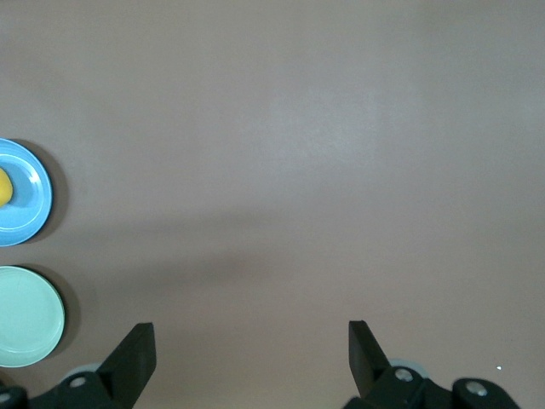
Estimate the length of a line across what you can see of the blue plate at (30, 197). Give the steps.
Real size ≈ 16.9 cm
Opposite edges: (26, 148), (26, 240)
Size in the image = 240 - 148 = 92 px
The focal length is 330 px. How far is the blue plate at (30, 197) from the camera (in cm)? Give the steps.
Distance from the camera = focal length * real size / size in the image = 330 * 16.9 / 92 = 60.6 cm
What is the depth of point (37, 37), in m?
0.577
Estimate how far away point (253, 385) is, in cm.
65.7
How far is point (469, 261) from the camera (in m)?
0.627
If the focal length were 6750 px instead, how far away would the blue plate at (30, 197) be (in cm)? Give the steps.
Distance from the camera = focal length * real size / size in the image = 6750 * 16.9 / 92 = 1239.9 cm
